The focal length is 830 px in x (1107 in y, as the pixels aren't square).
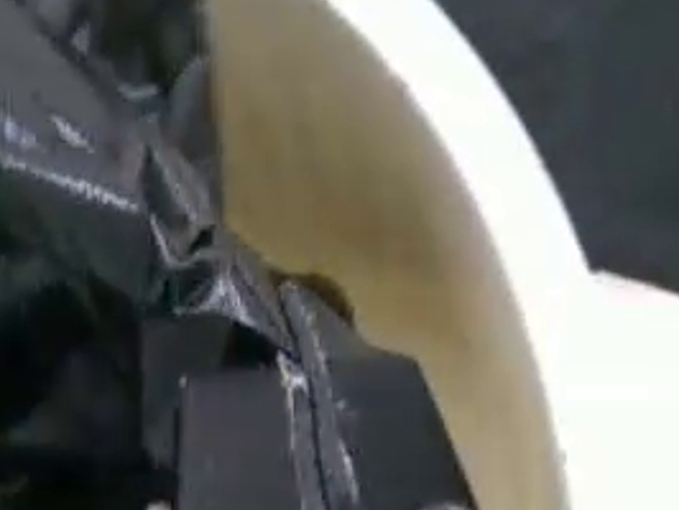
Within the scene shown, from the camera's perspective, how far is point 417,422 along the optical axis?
4.43 inches

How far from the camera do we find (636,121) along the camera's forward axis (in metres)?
0.367

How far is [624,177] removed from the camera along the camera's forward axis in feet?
1.246

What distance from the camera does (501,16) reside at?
0.343 metres

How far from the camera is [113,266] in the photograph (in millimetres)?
128

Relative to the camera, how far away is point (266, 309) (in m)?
0.130

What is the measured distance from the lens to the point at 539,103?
36.5 cm
